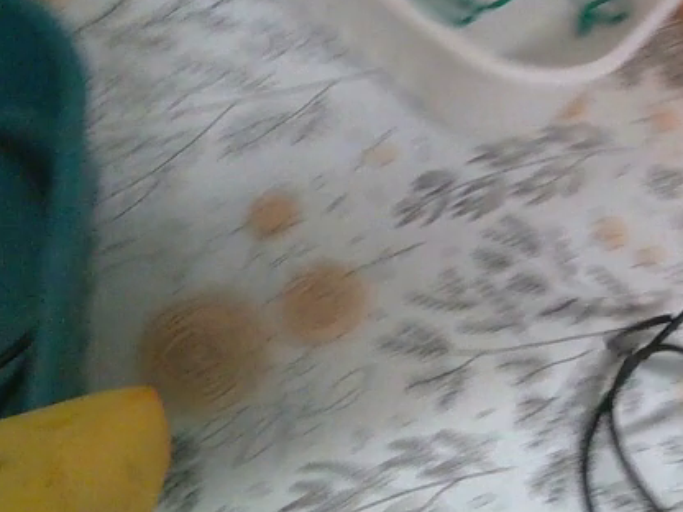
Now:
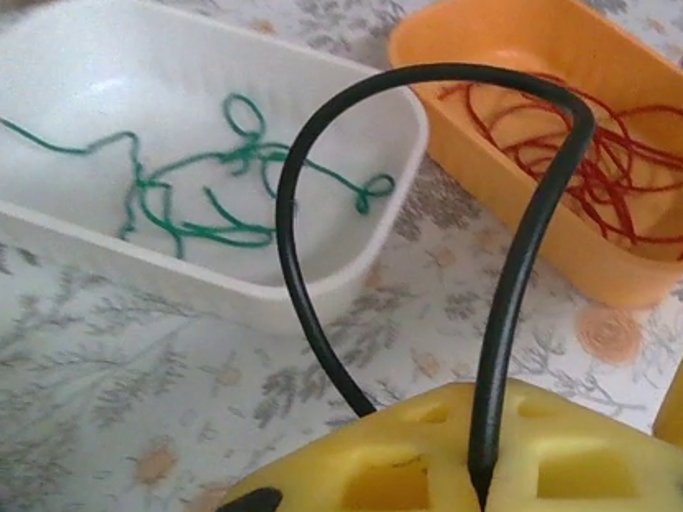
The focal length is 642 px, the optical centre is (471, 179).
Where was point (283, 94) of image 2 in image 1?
out of view
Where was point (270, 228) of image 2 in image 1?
[478, 4]
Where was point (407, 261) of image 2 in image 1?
[620, 106]
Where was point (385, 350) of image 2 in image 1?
[564, 196]
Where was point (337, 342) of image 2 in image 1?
[511, 165]
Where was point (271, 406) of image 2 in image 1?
[416, 207]
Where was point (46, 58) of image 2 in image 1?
out of view
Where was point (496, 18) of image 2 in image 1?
out of view
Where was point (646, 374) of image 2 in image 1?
out of view
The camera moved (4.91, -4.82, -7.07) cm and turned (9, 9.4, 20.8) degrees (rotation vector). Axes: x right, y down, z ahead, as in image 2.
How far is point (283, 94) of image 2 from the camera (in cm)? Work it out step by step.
Same point in image 1: out of view, so can't triangulate
Depth by eye ≈ 41.0 cm
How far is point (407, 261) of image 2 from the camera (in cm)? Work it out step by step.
Same point in image 1: (620, 106)
Lens distortion: small
With the camera's turn undone = (620, 106) rotated by (-9, -9.4, -20.8) degrees = (497, 178)
Parallax in x = 497 - 407 = 90 px
Pixels from centre = 497 - 471 = 26 px
Depth = (focal length × move right - pixels from centre × move ahead) / parallax = (642 × 4.91 - 26 × (-7.07)) / 90 = (3152.22 - (-183.82)) / 90 = 3336.04 / 90 = 37.1 cm
